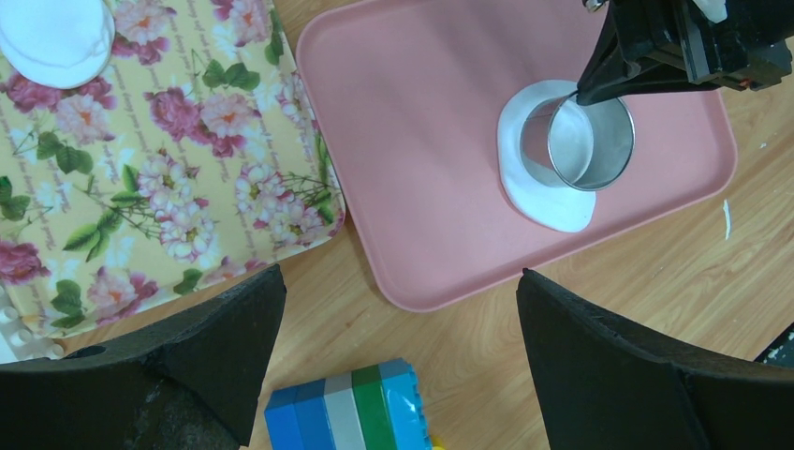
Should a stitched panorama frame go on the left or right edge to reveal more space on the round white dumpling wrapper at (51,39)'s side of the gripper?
left
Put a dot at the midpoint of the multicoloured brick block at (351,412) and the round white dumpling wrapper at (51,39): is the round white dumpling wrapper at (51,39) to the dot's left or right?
left
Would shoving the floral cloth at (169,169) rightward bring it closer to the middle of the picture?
yes
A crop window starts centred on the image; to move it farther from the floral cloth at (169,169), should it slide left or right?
right
